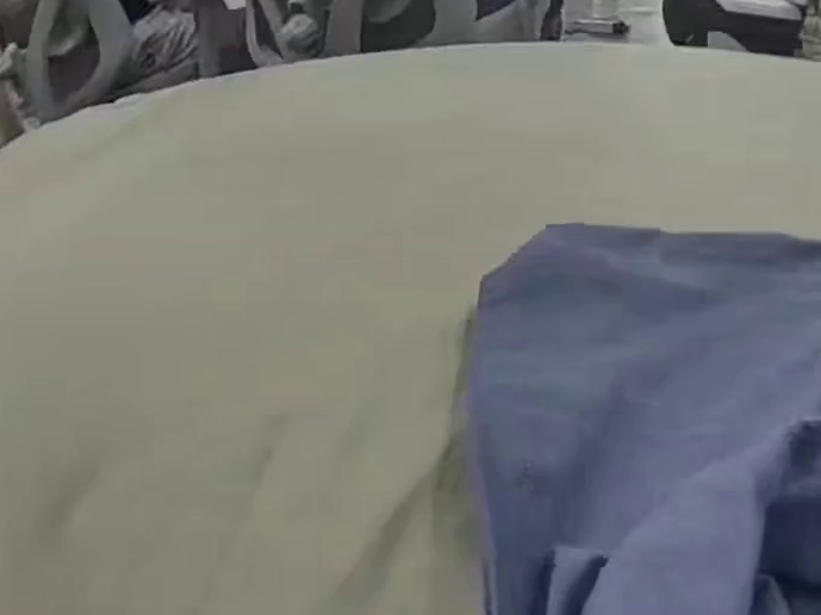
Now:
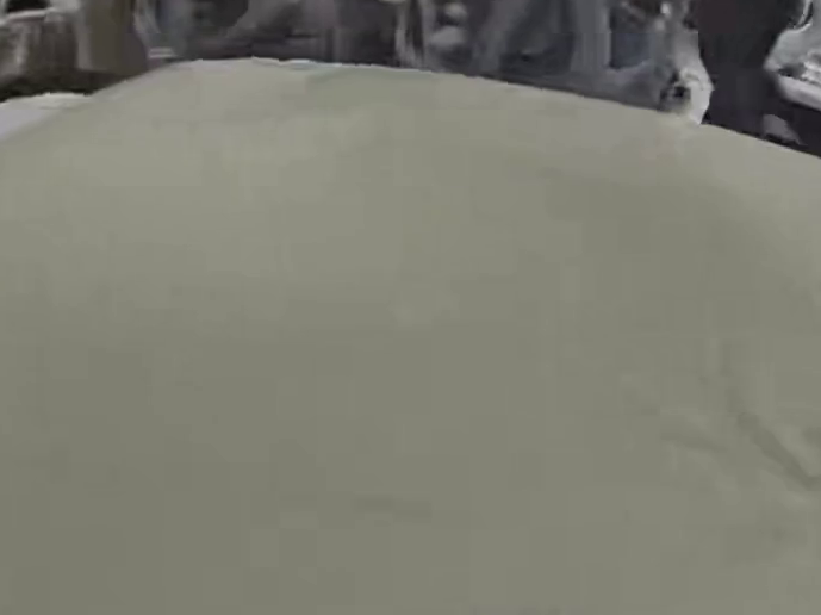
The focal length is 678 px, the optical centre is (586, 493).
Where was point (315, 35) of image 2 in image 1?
[179, 61]
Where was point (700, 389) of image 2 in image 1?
[277, 396]
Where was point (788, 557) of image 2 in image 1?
out of view
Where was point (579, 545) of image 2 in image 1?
out of view
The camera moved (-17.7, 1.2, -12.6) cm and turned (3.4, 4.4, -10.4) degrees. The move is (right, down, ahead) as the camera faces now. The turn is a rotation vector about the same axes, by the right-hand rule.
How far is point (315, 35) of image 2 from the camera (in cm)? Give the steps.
Same point in image 1: (179, 61)
Lens distortion: too large to triangulate
Estimated depth ≈ 123.8 cm
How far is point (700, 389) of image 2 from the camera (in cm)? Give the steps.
Same point in image 1: (277, 396)
Lens distortion: too large to triangulate
Estimated depth ≈ 34.3 cm
